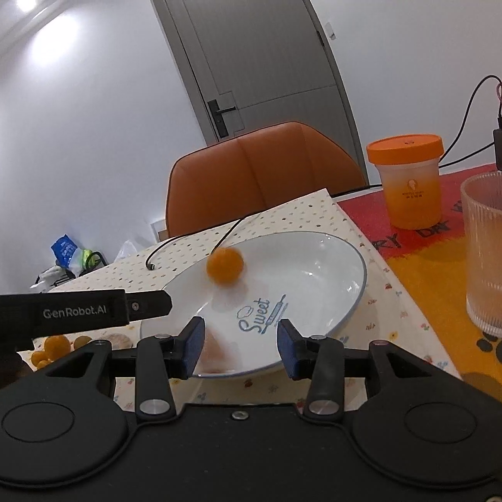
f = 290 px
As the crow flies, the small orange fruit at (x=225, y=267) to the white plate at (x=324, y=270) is 10.6 centimetres.
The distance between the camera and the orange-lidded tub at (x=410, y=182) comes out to 28.4 centimetres.
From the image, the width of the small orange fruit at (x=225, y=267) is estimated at 4.1 centimetres.
